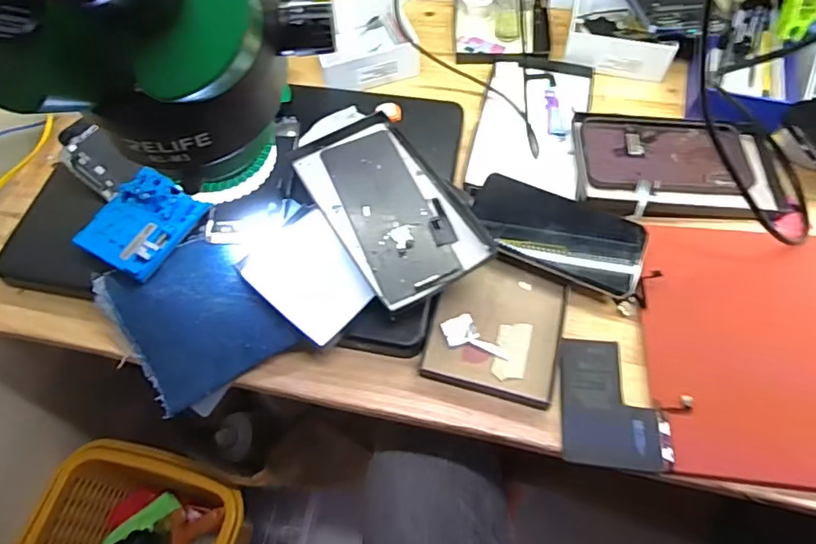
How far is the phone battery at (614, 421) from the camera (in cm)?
40.5
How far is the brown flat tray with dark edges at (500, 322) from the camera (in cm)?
44.6
